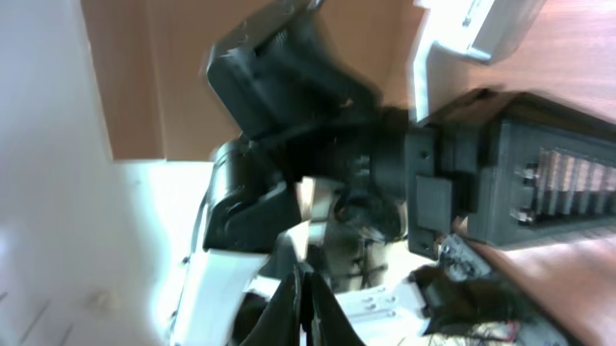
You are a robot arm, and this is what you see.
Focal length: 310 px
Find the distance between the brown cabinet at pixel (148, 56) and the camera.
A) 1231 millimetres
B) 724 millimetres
B)
